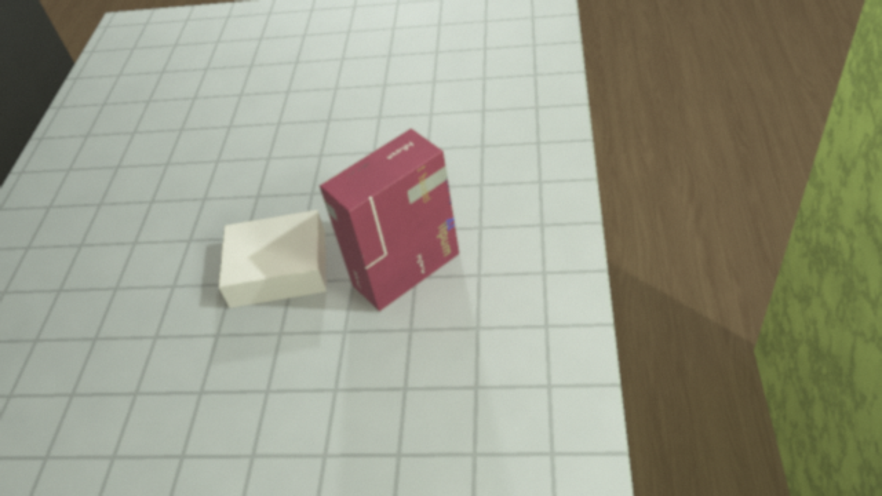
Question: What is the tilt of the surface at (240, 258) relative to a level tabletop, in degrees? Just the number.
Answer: 0

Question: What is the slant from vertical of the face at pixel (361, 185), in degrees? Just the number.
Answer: 90

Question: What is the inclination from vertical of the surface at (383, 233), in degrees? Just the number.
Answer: 0

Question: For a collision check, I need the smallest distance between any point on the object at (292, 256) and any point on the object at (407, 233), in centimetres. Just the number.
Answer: 2

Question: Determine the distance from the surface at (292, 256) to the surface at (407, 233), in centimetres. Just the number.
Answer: 11

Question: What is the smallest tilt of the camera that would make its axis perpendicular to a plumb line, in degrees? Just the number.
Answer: 48

